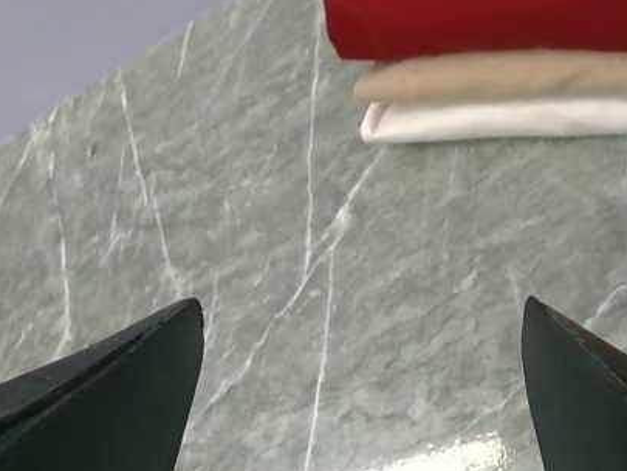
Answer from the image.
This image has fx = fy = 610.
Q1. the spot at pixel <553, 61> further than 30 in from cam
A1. No

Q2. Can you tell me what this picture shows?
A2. Folded red, tan and white fabric items are stacked on a grey marble-patterned surface, with two dark gripper fingers reaching in from the lower corners.

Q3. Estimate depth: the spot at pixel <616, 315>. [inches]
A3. 11.9

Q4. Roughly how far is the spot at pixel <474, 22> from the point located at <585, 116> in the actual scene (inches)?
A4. 3.3

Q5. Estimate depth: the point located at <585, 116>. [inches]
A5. 12.8

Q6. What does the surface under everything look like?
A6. It is a grey, marble-like surface with white veins.

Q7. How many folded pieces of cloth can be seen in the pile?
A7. Three folded pieces of cloth are visible.

